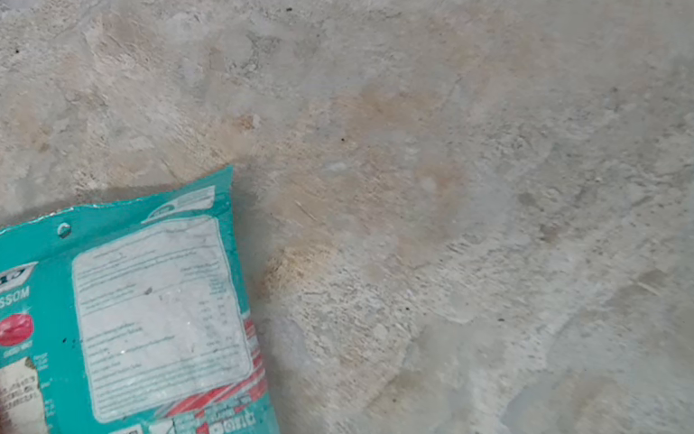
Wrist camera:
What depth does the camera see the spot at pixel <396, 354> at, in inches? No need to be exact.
9 inches
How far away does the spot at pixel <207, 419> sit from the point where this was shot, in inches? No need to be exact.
8 inches
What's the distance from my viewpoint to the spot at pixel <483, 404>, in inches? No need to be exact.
9 inches
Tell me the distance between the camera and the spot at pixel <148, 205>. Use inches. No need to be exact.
10 inches
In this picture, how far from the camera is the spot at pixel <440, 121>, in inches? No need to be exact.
10 inches
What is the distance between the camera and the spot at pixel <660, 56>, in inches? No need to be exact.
10 inches
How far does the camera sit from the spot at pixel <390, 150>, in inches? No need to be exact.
10 inches
